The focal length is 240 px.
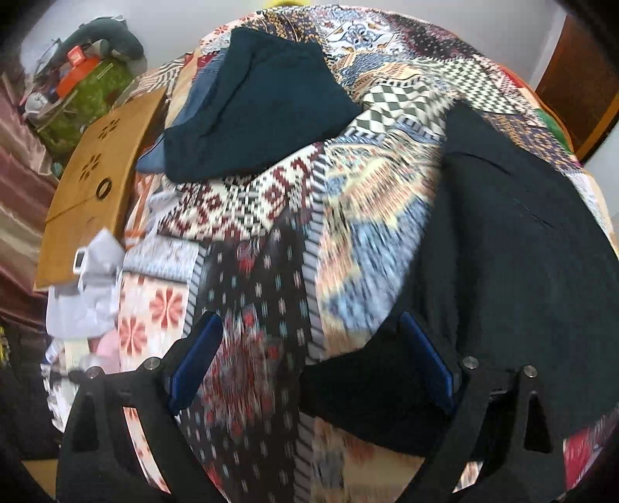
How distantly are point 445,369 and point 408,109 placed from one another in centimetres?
22.6

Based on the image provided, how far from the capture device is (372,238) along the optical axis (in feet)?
0.458

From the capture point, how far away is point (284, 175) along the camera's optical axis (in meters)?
0.230

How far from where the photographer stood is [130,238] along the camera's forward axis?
318 mm

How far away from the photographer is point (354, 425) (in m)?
0.092

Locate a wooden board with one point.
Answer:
(96, 181)

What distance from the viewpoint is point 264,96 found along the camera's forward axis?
0.283 metres

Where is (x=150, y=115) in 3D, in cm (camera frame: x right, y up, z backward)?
(-35.6, 29.8, -37.9)

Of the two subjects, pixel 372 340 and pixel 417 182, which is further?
pixel 417 182

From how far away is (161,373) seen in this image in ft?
0.205

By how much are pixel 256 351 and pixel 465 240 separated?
155 mm

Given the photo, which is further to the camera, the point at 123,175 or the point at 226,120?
the point at 123,175

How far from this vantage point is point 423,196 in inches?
6.03

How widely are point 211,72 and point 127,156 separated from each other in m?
0.223

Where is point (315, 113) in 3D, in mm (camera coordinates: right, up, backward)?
(6, 168, -261)

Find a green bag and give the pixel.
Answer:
[85,92]

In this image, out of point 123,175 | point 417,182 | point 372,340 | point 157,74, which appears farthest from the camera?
point 157,74

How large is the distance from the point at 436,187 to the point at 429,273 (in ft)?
0.253

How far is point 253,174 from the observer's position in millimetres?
278
